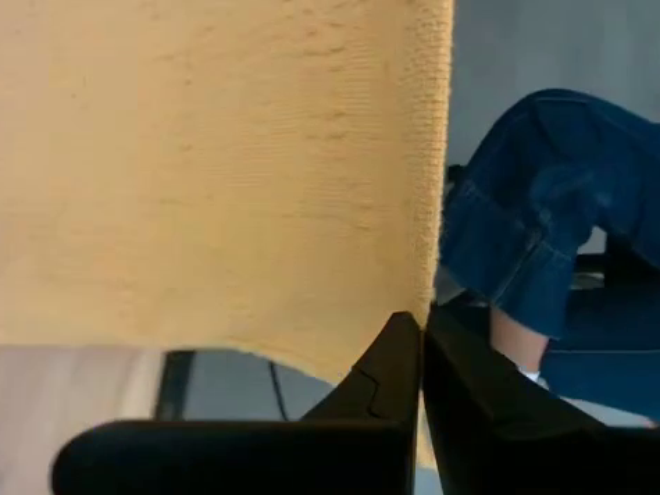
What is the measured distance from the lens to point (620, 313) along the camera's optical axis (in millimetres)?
744

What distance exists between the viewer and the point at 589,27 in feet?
4.845

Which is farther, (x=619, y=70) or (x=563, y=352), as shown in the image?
(x=619, y=70)

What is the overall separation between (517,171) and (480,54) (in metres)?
0.802

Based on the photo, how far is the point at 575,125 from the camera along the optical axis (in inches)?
25.42

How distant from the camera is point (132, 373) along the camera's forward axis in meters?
0.321

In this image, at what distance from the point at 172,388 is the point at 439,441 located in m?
0.291

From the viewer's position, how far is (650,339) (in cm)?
70.4

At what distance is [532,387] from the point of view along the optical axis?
64 mm

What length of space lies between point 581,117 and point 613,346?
15.49 inches

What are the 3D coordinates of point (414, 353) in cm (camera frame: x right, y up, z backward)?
(1.5, -1.9, -7.8)

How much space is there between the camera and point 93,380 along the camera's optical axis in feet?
1.025

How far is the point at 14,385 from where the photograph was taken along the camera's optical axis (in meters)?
0.297

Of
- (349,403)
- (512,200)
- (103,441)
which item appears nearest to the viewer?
(103,441)

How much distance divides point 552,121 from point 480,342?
67.4cm

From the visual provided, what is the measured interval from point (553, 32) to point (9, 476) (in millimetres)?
1687

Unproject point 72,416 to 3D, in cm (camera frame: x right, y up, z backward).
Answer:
(-16.9, -11.2, -30.7)

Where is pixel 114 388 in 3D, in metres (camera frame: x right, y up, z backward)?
(-0.146, -0.097, -0.316)

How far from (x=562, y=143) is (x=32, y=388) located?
0.686 m

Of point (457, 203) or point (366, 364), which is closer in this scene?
point (366, 364)

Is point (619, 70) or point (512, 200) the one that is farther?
point (619, 70)

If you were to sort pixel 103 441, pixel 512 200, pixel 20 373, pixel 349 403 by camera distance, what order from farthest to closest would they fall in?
pixel 512 200, pixel 20 373, pixel 349 403, pixel 103 441

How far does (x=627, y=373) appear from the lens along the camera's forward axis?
0.733 metres
